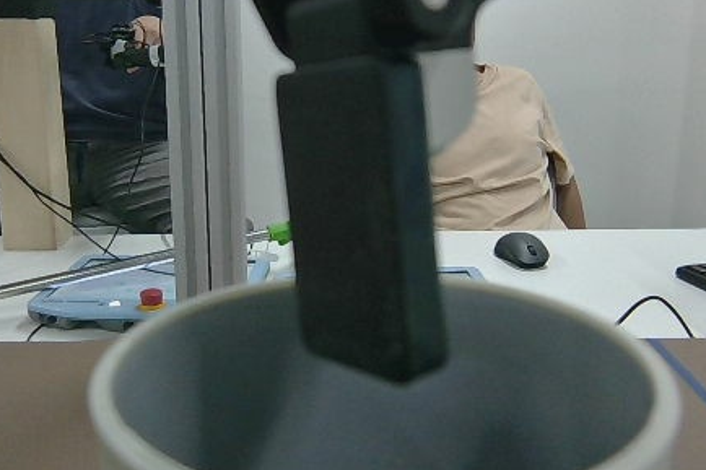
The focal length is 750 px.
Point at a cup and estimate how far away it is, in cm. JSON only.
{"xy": [261, 457], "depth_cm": 14.2}
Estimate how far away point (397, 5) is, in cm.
12.6
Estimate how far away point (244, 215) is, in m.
0.652
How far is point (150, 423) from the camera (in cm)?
12.0
